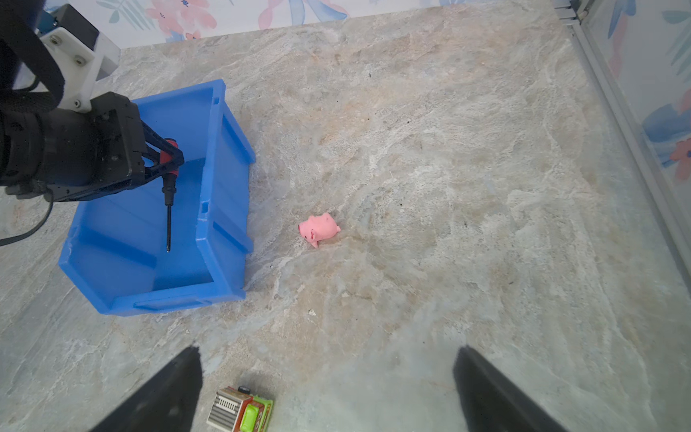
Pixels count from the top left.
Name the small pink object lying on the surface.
A toy pig
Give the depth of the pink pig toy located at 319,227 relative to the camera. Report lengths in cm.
Around 32.0 cm.
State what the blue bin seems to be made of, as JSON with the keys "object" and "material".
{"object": "blue bin", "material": "plastic"}
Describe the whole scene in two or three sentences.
A black robotic gripper on the left holds a screwdriver over an open blue bin on a stone-patterned surface. A small pink pig figure lies near the middle, and a small object with green and striped parts sits near the bottom edge. Panels with a floral pattern border the surface, and two blurry dark gripper fingers show at the bottom of the view.
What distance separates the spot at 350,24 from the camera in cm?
Around 51.1 cm.
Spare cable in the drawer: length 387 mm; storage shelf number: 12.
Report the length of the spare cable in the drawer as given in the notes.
387 mm
